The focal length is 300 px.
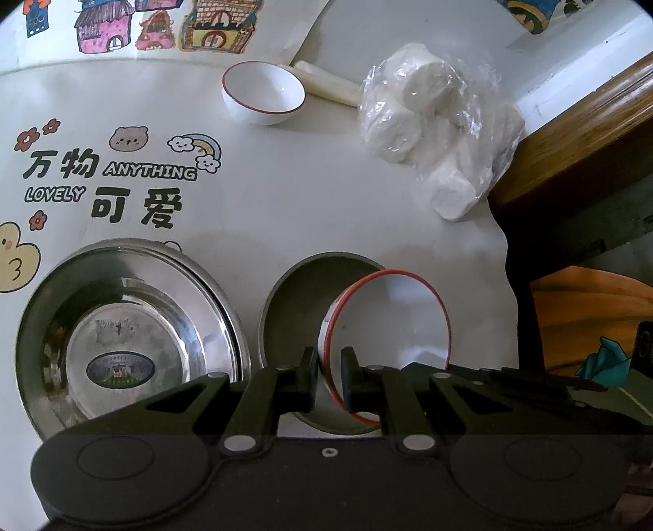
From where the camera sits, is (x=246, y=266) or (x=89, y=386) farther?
(x=246, y=266)

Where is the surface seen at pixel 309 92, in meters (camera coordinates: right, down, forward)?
(-0.025, -0.233, 0.326)

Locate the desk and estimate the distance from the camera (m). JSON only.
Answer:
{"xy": [285, 212], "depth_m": 0.274}

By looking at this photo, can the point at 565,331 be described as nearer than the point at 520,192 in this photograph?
No

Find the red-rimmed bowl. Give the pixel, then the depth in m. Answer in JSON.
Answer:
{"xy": [392, 323], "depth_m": 0.191}

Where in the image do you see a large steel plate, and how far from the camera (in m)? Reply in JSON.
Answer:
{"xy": [126, 335], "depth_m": 0.177}

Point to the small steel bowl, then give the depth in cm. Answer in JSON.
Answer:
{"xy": [297, 298], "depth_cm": 20.1}

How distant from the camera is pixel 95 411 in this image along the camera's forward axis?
15.3 centimetres

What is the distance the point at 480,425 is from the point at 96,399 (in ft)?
0.738

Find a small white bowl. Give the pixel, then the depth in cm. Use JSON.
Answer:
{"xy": [263, 98], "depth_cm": 29.4}

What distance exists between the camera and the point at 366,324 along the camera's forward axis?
7.28 inches

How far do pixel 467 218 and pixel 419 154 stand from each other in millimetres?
123

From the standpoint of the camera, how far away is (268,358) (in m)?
0.179

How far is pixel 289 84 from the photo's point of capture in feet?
0.935

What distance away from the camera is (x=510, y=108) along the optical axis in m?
0.285

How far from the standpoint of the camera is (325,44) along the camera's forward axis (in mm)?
288

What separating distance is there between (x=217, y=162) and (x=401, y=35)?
270 millimetres

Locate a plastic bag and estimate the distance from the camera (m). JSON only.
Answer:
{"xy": [433, 123], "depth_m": 0.297}

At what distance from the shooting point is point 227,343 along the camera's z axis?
7.52 inches

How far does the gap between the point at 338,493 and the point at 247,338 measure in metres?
0.193

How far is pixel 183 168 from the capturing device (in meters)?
0.239

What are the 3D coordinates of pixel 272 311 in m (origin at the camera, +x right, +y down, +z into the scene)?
(-0.036, 0.019, 0.189)

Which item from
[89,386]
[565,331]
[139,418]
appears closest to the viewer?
[139,418]
